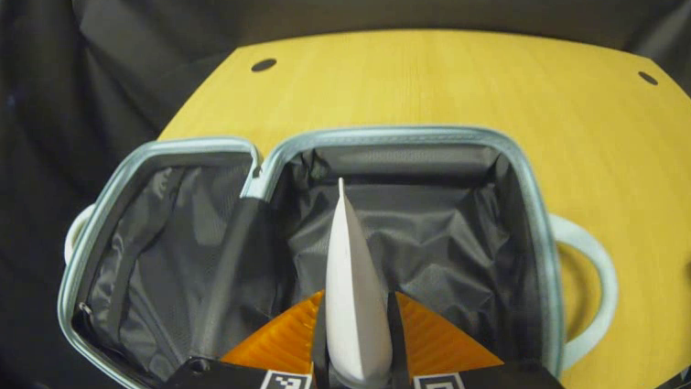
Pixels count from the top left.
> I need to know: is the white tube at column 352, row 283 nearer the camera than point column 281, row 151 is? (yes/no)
yes
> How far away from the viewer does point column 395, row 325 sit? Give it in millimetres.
It's roughly 106 mm from the lens.
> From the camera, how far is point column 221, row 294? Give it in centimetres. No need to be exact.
Approximately 19 cm.
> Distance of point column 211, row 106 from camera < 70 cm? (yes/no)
yes
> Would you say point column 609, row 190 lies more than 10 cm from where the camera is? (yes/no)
yes
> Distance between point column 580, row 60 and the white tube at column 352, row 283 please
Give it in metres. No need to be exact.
The distance is about 0.68 m.
